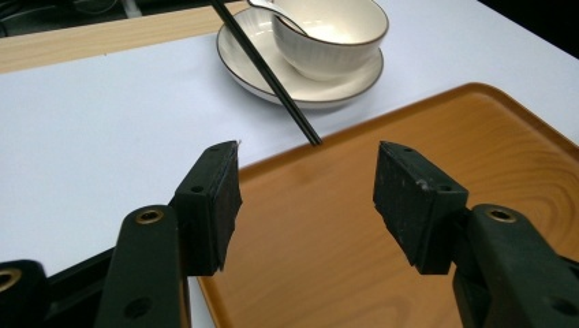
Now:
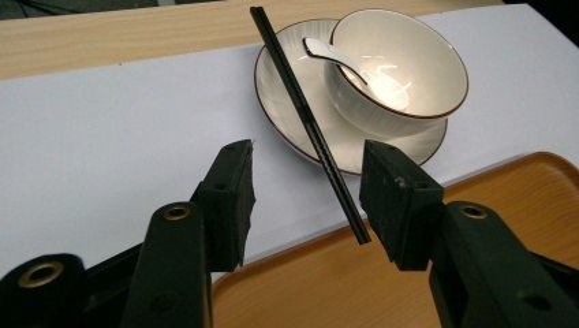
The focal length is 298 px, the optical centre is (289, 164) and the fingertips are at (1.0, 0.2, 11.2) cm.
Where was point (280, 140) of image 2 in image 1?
[247, 95]
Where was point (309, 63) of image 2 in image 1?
[265, 37]
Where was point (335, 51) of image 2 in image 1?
[275, 6]
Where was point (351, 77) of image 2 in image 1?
[290, 24]
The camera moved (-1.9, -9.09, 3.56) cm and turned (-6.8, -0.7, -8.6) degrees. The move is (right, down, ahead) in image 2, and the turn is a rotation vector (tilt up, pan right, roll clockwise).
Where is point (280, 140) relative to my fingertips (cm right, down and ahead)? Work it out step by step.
Same point in image 1: (247, 95)
Lens distortion: small
With the camera's turn undone = (247, 95) rotated by (6.8, 0.7, 8.6) degrees = (263, 51)
Shift in y = 51 - 140 = -89 px
Pixels from centre = 51 - 164 = -113 px
Depth = (focal length × move down - pixels from centre × move ahead) / shift = (298 × (-9.09) - (-113) × 3.56) / (-89) = (-2708.82 - (-402.28)) / (-89) = -2306.54 / (-89) = 25.9 cm
Right of the camera = (x - centre x) × depth / focal length = (280 - 289) × 25.9 / 298 = -0.8 cm
Down from the camera = (y - centre y) × depth / focal length = (140 - 164) × 25.9 / 298 = -2.1 cm
Offset = (right, down, depth) - fingertips = (-0.8, -2.1, 25.9) - (1.0, 0.2, 11.2) = (-1.8, -2.3, 14.7) cm
Is that point where the fingertips would close? no
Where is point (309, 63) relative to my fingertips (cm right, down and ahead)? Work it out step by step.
Same point in image 1: (265, 37)
Lens distortion: small
With the camera's turn undone = (265, 37) rotated by (6.8, 0.7, 8.6) degrees = (290, -9)
Shift in y = -9 - 63 = -72 px
Pixels from centre = -9 - 164 = -173 px
Depth = (focal length × move down - pixels from centre × move ahead) / shift = (298 × (-9.09) - (-173) × 3.56) / (-72) = (-2708.82 - (-615.88)) / (-72) = -2092.94 / (-72) = 29.1 cm
Right of the camera = (x - centre x) × depth / focal length = (309 - 289) × 29.1 / 298 = 2.0 cm
Down from the camera = (y - centre y) × depth / focal length = (63 - 164) × 29.1 / 298 = -9.9 cm
Offset = (right, down, depth) - fingertips = (2.0, -9.9, 29.1) - (1.0, 0.2, 11.2) = (1.0, -10.1, 17.9) cm
Is that point where the fingertips would close? no
